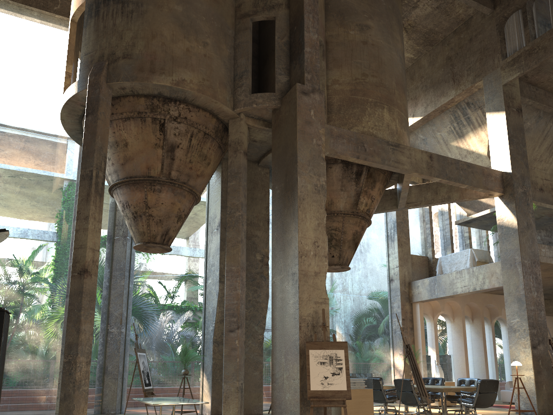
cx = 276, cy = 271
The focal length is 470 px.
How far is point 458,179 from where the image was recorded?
39.4 feet

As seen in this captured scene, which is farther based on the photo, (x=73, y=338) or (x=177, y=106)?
(x=177, y=106)

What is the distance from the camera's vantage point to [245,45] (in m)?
10.0

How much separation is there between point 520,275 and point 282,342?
7.10 meters

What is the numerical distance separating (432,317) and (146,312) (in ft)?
101

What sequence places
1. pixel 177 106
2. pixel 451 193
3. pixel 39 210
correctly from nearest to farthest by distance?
1. pixel 177 106
2. pixel 451 193
3. pixel 39 210

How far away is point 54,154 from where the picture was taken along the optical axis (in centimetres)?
4626

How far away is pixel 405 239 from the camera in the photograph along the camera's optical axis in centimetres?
1664

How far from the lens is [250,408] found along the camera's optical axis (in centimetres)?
1155

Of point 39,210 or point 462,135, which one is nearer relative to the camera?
point 462,135

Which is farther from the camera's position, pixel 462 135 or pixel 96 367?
pixel 96 367

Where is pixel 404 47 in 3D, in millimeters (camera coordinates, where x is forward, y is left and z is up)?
(15774, -4263, 7437)

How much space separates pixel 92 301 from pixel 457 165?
9.27 meters

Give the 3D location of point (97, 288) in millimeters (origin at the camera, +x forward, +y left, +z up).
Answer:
(41438, 15631, -1446)

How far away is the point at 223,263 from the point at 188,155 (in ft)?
9.28

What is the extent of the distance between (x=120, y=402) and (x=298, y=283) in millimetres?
6391

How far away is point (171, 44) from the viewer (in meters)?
9.15

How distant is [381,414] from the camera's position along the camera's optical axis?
1169 centimetres

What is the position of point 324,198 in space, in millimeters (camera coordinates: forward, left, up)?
(8912, -898, 1373)

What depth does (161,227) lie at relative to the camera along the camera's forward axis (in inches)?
394

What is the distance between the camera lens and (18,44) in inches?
986

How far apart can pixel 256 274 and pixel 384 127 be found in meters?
4.71

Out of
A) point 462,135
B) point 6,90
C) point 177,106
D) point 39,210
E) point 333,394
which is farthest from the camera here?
point 39,210
